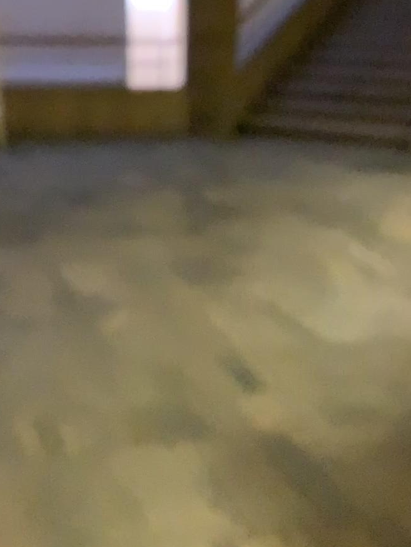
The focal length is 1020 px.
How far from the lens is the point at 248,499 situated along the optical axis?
290 cm

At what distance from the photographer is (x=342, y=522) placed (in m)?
2.78

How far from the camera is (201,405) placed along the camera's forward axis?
3.55 metres

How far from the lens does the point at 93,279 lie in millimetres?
4926

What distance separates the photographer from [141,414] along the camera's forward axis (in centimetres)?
346

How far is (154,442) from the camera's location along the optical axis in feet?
10.7
